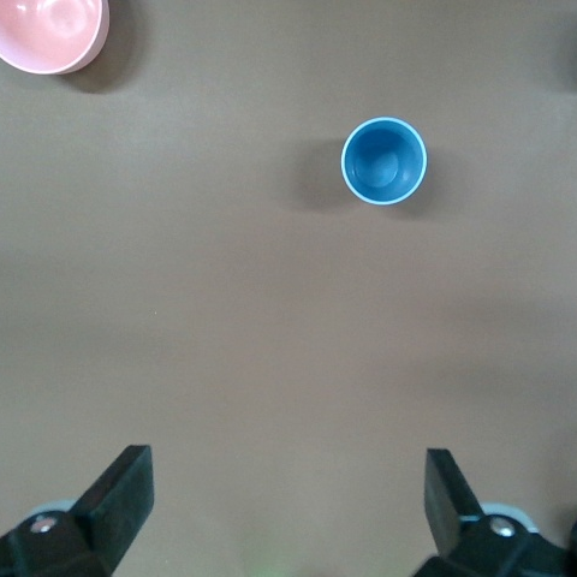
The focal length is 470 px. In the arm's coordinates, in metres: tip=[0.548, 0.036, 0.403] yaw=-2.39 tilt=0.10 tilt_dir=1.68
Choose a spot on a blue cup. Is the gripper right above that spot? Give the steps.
Blue cup: pixel (384, 153)
Going straight down, the gripper lands at: (331, 274)
Gap right in the image ≈ 0.062 m
Gap up in the image ≈ 0.139 m
Image right, in the arm's axes = (cos(yaw), sin(yaw)) = (cos(-2.39), sin(-2.39)) = (-0.731, -0.683)
Image up, in the arm's axes = (-sin(yaw), cos(yaw)) = (0.683, -0.731)
Move = gap right · image right + gap up · image up = 0.062 · (-0.731, -0.683) + 0.139 · (0.683, -0.731) = (0.050, -0.144) m
New position = tip + move = (0.548, 0.036) + (0.050, -0.144) = (0.598, -0.108) m
Length of the move = √(0.050² + (-0.144)²) = 0.152 m
Lined up (within 0.02 m)? 0.152 ≥ 0.02, so no
